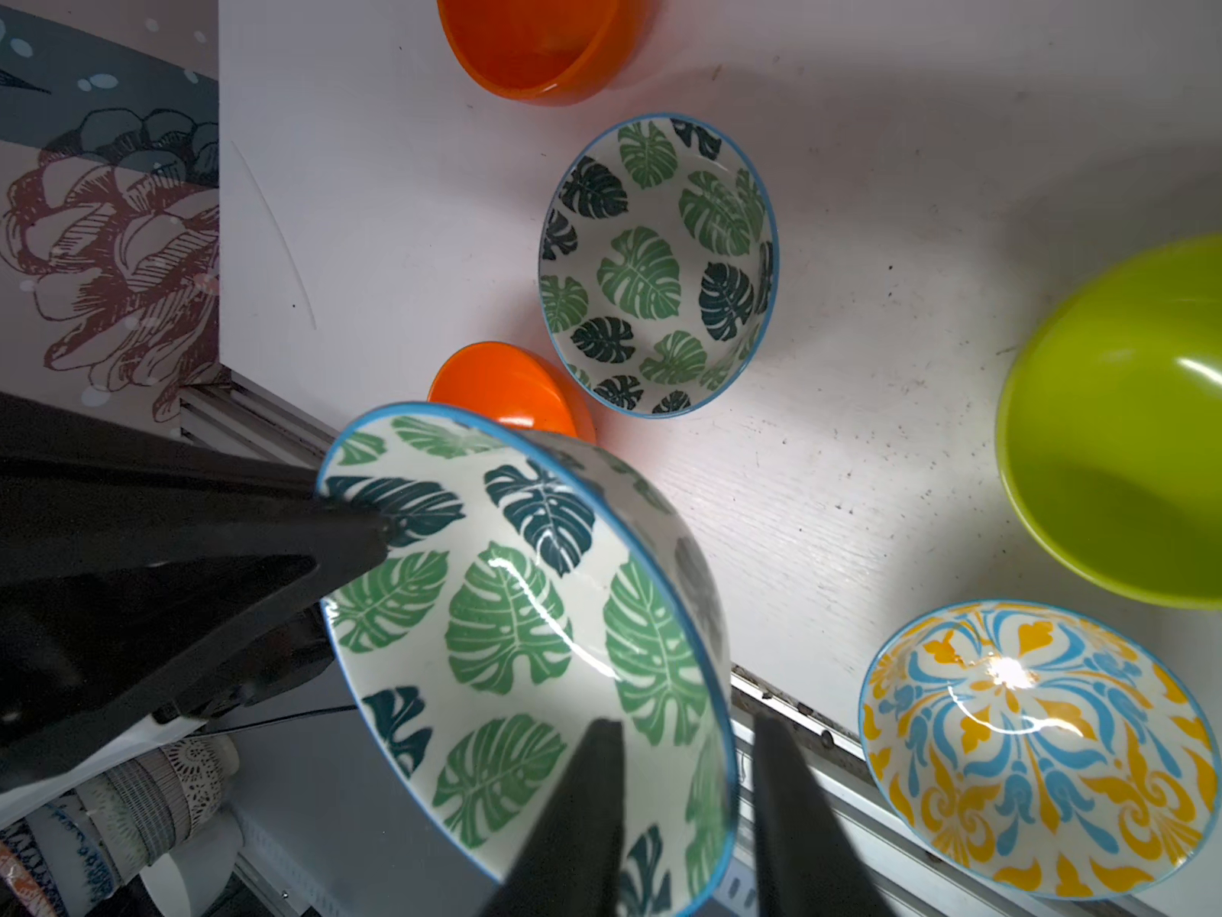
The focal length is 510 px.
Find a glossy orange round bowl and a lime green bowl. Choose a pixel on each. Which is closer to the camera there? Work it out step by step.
Glossy orange round bowl: pixel (541, 52), depth ≈ 26.0 cm
Lime green bowl: pixel (1209, 406), depth ≈ 19.3 cm
Compare the depths: 19.3 < 26.0
Answer: lime green bowl
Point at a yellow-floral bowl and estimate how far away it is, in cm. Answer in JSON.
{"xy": [1045, 762], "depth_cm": 24.0}
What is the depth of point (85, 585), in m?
0.107
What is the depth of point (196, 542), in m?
0.099
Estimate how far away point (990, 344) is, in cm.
22.8
